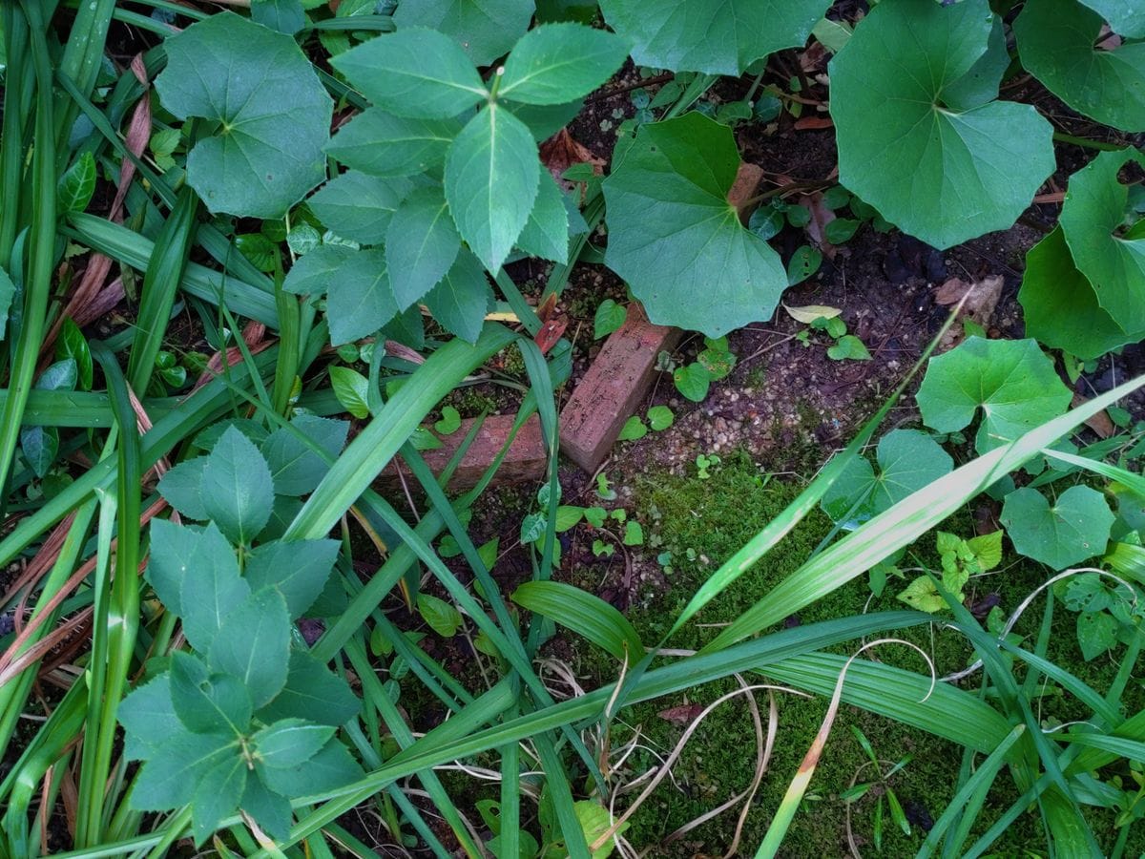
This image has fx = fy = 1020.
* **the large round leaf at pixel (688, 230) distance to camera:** 88.1 centimetres
